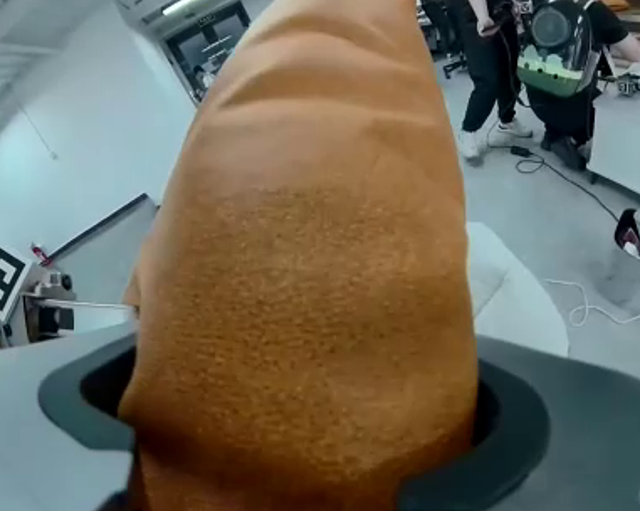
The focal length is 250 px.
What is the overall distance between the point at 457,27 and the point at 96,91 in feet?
15.012

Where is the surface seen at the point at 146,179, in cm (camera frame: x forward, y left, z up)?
(292.1, 240.2, 98.8)

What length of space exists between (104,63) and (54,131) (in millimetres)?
1236

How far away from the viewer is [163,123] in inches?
101.90

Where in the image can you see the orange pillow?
(314,281)

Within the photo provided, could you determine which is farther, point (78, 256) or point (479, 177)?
point (78, 256)

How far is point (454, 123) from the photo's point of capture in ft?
6.182

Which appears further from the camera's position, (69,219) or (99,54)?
(69,219)

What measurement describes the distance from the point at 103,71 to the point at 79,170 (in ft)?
4.740

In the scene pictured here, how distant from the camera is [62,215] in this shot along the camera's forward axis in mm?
2740

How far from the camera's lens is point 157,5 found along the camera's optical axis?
2.000 m

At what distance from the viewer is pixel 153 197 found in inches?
122.26

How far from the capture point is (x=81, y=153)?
236.6cm

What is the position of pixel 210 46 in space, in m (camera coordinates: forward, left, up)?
(3.441, 1.988, 3.871)

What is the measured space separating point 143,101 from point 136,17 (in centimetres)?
146.7

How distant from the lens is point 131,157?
267.3cm

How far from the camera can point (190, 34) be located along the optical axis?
317.5 cm
